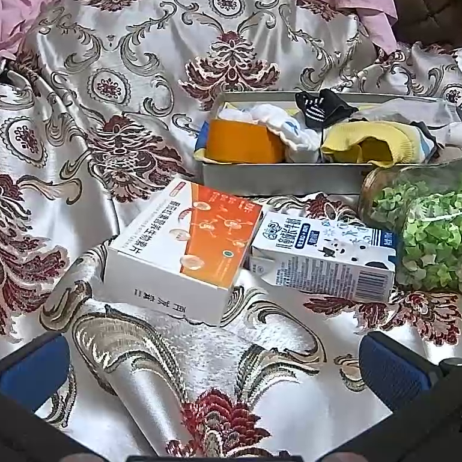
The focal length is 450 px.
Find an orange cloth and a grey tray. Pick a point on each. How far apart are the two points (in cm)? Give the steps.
Orange cloth: at (246, 142), depth: about 43.7 cm
Grey tray: at (306, 177), depth: about 43.3 cm
Difference in the image plane: about 6.8 cm
Depth difference = 43.7 - 43.3 = 0.4 cm
Straight-line distance = sqrt(difference in the image plane^2 + depth difference^2) = sqrt(6.8^2 + 0.4^2) = 6.8 cm
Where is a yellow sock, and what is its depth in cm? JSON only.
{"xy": [369, 144], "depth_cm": 41.8}
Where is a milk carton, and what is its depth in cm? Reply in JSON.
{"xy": [324, 258], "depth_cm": 32.9}
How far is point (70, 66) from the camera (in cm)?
62.3
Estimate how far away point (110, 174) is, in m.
0.433
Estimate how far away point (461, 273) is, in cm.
32.1
